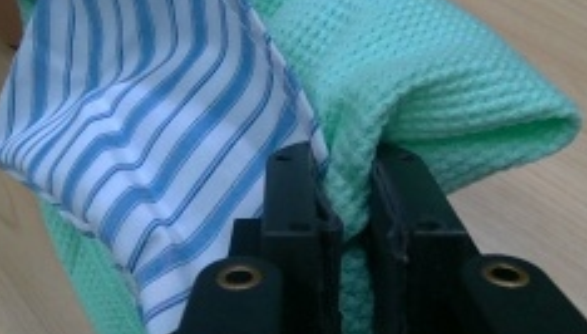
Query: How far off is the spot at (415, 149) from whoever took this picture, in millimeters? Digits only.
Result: 101
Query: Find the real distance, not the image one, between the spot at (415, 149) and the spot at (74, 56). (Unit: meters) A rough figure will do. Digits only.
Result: 0.10
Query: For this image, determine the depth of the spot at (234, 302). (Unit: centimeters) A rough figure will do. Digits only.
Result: 6
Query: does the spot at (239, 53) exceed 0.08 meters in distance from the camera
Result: yep
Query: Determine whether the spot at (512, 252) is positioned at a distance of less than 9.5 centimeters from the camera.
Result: nope
